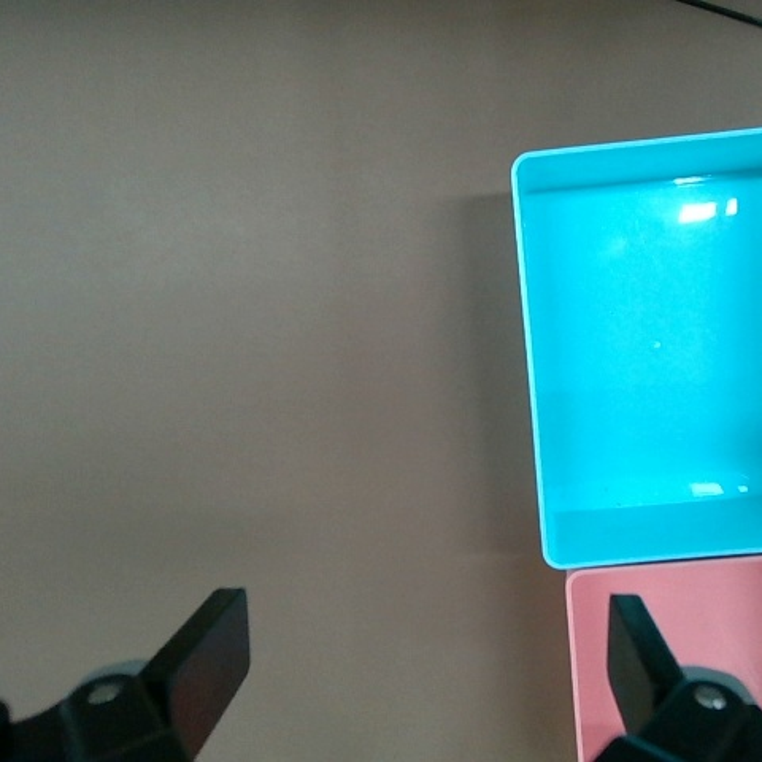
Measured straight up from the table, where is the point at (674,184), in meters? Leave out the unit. 0.000
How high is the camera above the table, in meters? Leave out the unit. 0.558
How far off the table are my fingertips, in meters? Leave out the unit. 0.405
